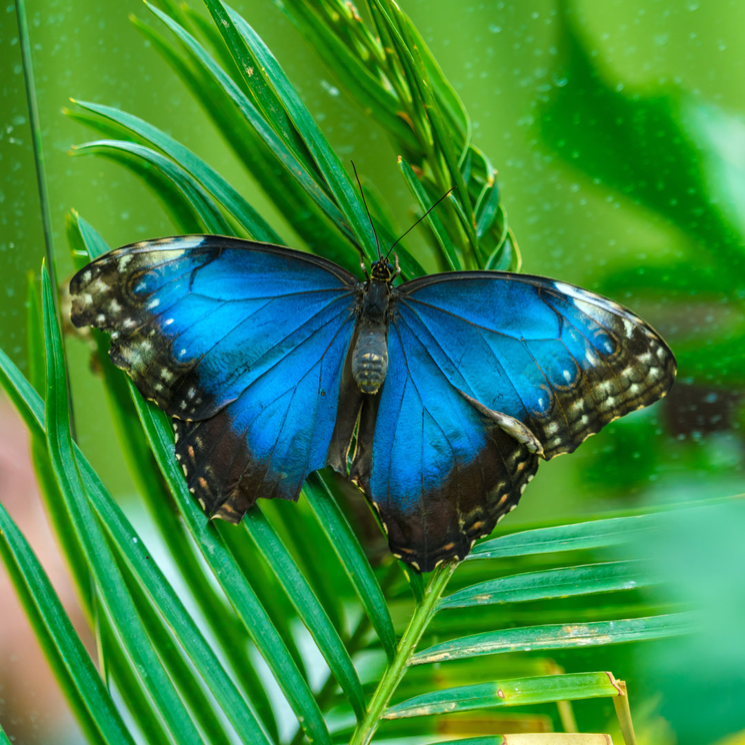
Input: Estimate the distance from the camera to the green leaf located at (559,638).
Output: Roughly 14.4 centimeters from the viewpoint.
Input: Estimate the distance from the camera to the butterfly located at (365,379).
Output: Roughly 15.9 centimeters from the viewpoint.
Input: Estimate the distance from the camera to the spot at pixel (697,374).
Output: Roughly 21.5 centimeters from the viewpoint.
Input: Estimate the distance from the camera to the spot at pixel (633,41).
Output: Roughly 22.0 centimeters from the viewpoint.
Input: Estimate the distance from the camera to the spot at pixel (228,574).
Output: Roughly 14.5 centimeters from the viewpoint.
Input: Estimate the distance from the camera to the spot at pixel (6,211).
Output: Roughly 20.6 centimeters from the viewpoint.
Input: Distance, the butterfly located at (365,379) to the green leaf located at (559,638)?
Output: 6.0 centimeters
